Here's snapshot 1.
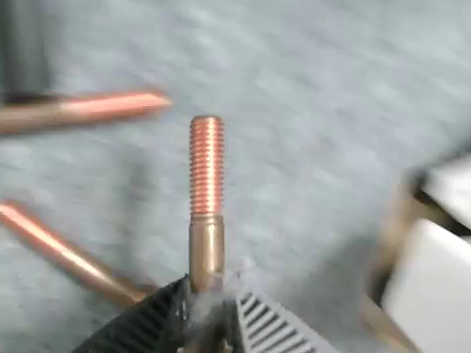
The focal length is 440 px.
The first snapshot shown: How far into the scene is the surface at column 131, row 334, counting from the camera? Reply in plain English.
It's roughly 0.096 m from the lens.
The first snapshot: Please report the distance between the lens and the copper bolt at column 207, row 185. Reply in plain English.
I'd say 0.118 m.
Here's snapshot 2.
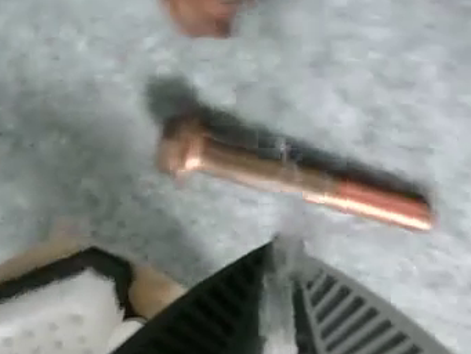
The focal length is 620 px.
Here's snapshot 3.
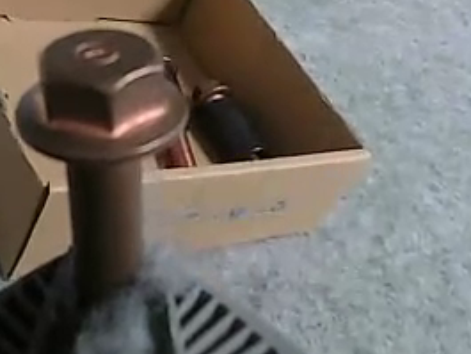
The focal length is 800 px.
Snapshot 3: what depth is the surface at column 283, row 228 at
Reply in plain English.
It's roughly 0.355 m from the lens.
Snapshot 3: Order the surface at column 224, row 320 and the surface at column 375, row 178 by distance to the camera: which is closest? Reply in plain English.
The surface at column 224, row 320 sits closer.
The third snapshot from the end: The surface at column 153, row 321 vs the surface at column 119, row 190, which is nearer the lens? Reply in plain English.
The surface at column 153, row 321 is closest.
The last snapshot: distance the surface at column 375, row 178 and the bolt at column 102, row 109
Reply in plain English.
They're about 0.342 m apart.
